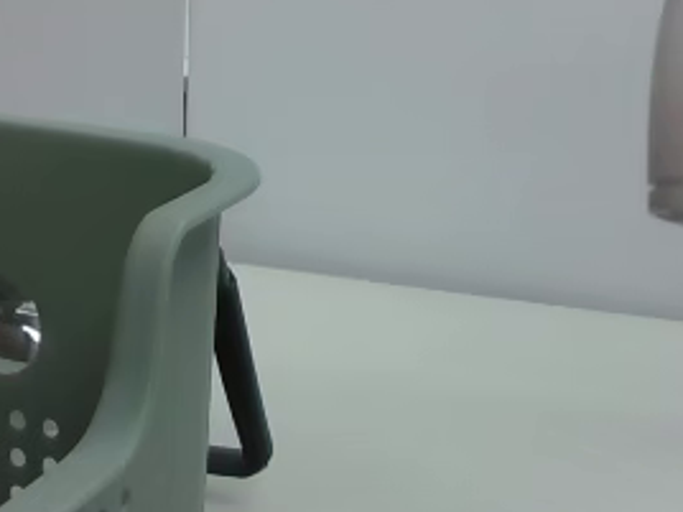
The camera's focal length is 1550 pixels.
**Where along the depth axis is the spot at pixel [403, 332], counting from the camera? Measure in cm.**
About 84.4 cm.

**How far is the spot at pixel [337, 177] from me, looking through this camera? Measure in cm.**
About 94.4 cm.

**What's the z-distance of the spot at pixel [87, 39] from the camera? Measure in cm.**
About 82.4 cm.

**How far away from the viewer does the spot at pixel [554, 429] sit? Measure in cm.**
About 71.7 cm.

